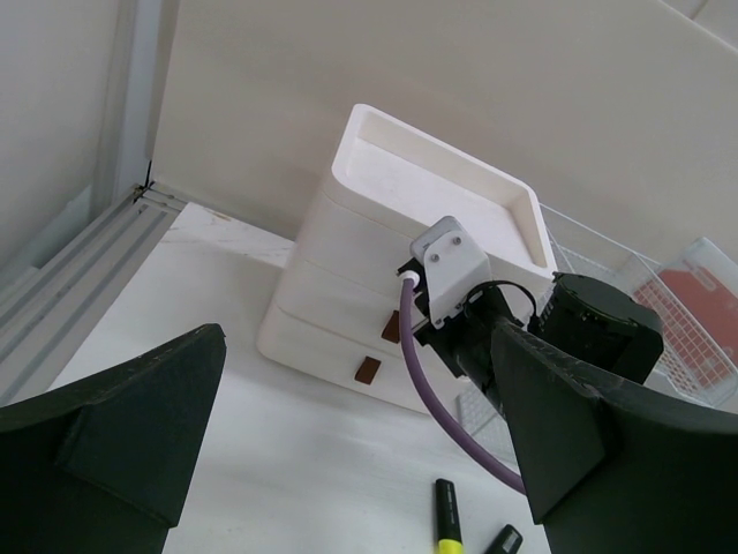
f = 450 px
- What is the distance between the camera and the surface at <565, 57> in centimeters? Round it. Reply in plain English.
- Estimated at 62 cm.
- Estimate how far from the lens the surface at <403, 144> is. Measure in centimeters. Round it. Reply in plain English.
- The depth is 58 cm.
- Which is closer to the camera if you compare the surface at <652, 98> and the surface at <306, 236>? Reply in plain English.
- The surface at <306, 236>.
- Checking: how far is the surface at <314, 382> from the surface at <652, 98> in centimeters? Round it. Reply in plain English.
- About 62 cm, straight-line.
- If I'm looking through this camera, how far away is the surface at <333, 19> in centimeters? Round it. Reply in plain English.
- It's roughly 61 cm from the lens.
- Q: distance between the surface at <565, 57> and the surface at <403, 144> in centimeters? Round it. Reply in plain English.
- Straight line: 27 cm.
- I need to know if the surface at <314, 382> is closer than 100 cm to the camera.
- Yes.
